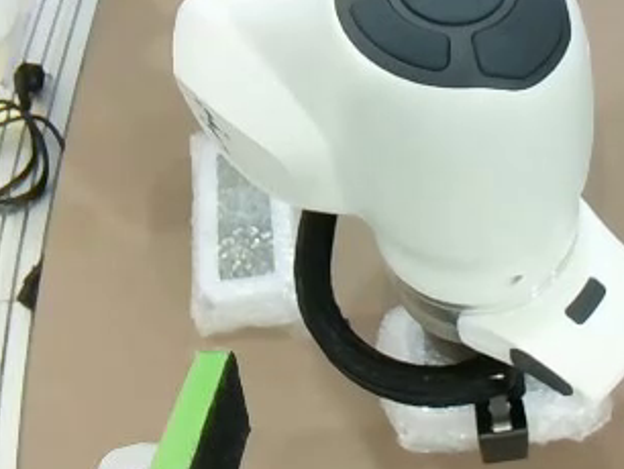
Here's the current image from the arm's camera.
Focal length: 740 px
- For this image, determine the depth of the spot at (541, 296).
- ~290 millimeters
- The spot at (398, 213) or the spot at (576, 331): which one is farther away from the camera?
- the spot at (576, 331)
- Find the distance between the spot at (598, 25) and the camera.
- ~657 millimeters
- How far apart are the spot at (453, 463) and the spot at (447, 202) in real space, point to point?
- ~320 millimeters
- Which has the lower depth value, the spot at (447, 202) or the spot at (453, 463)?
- the spot at (447, 202)
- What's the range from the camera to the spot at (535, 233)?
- ~253 millimeters
